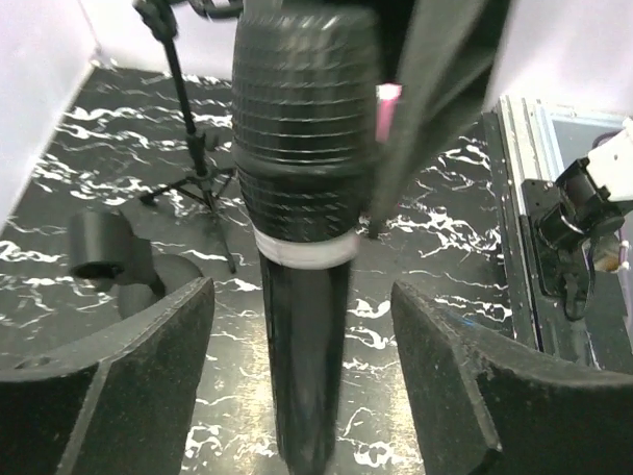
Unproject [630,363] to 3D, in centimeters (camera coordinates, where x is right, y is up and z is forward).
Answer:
(40.3, -16.1, 52.7)

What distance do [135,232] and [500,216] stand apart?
1.760 ft

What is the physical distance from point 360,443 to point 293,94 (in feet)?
1.457

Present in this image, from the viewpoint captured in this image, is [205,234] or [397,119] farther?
[205,234]

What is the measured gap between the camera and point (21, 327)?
0.483m

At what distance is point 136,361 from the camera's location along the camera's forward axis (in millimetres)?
79

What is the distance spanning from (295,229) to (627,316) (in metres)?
0.626

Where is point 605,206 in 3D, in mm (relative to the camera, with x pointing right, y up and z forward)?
(344, 37, 489)

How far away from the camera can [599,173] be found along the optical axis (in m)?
0.482

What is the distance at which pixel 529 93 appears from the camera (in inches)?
29.31

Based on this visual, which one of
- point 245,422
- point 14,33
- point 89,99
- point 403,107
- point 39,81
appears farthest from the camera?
point 89,99

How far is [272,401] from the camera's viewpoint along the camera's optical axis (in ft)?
1.537

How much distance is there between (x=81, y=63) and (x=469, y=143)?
0.685 metres

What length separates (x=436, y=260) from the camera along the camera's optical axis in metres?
0.577

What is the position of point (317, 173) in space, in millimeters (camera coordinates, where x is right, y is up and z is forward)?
(0, 17, 109)

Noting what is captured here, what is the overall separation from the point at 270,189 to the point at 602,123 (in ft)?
2.786

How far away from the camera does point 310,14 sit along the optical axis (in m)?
0.102

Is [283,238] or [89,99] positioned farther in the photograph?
[89,99]

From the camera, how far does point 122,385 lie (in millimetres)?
73

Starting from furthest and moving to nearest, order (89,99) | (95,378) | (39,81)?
(89,99)
(39,81)
(95,378)

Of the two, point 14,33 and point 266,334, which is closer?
point 266,334

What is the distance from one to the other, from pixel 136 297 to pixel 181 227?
4.66 inches

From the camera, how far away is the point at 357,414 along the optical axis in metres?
0.470
